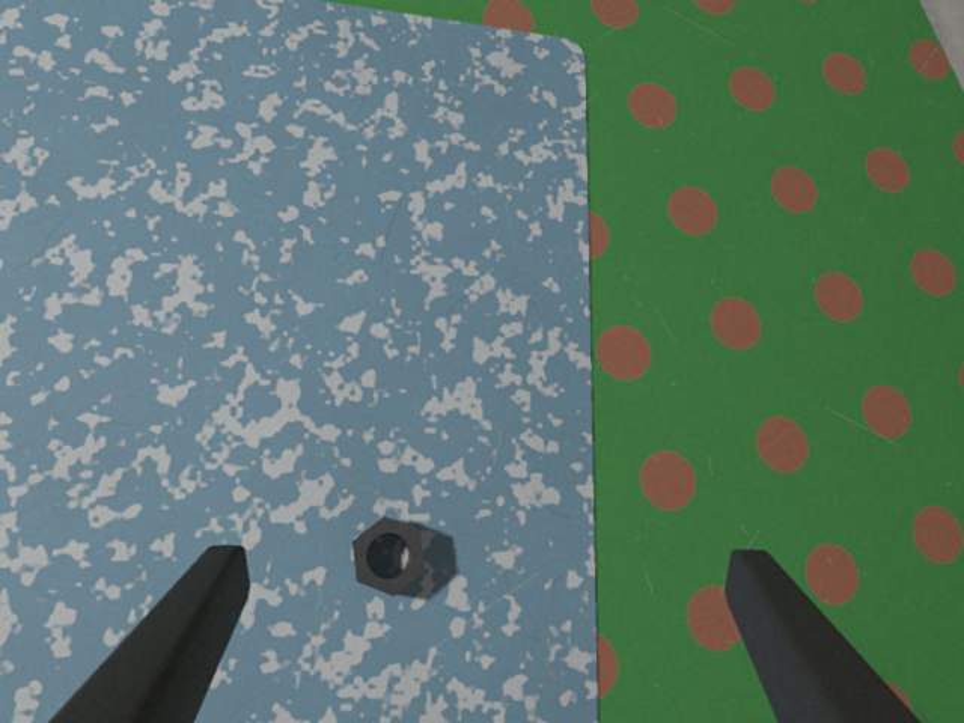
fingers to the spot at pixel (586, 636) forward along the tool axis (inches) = 5.0
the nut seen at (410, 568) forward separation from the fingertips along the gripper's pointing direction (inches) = 4.8
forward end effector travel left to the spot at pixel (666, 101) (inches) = 11.5
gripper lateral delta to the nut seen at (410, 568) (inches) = 1.1 to the left
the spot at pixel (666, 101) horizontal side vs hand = right
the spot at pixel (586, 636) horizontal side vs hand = right
